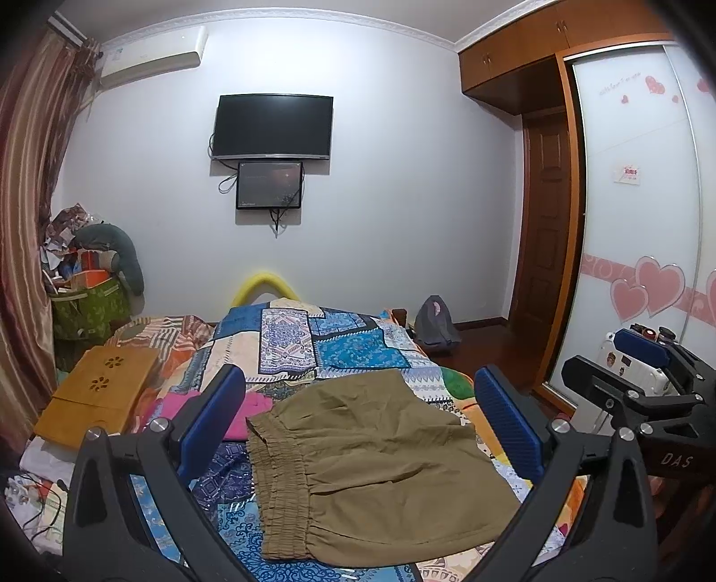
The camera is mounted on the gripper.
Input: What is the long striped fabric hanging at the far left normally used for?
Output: It is a curtain, normally used to cover a window and block light.
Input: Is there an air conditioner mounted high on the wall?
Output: Yes, there is a white air conditioner high on the wall at the left.
Input: Do you think pixel [173, 159] or pixel [438, 141] is closer to the camera? Return JSON.
Output: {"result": "pixel [173, 159]"}
Input: Which has the larger distance to the camera, pixel [290, 84] or pixel [456, 99]? Return JSON.
Output: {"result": "pixel [456, 99]"}
Input: Looking at this photo, what's the depth of the khaki pants @ [376, 466]? Use centimetres. A rough figure will do. Return JSON.
Output: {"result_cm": 33}
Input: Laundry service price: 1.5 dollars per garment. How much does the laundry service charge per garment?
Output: The laundry service charges 1.5 dollars per garment.
Input: Is pixel [162, 392] more than 30 cm from where the picture was taken? Return JSON.
Output: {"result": true}
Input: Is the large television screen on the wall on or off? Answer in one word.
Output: Off
